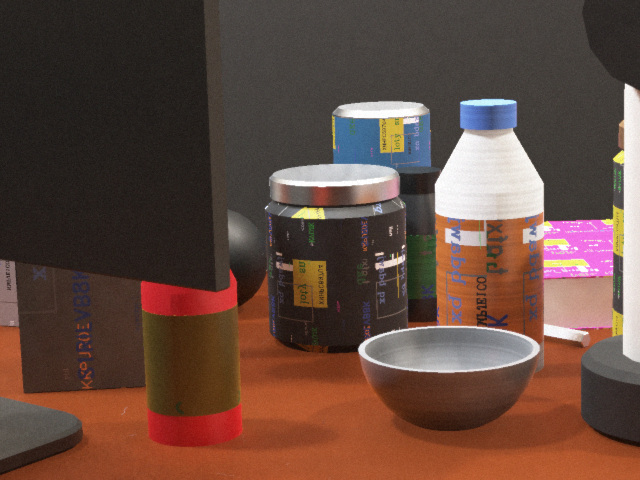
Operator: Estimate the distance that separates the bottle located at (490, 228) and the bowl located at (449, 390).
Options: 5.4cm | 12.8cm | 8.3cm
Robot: 12.8cm
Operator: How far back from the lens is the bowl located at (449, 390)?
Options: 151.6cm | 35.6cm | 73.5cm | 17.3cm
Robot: 73.5cm
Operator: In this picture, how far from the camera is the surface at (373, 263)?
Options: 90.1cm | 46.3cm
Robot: 90.1cm
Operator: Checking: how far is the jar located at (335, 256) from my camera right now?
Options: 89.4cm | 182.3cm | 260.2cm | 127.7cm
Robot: 89.4cm
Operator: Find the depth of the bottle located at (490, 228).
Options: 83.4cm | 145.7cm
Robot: 83.4cm
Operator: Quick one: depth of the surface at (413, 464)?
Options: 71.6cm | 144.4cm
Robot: 71.6cm
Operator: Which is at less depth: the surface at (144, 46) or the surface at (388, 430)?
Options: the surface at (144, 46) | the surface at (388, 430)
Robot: the surface at (144, 46)
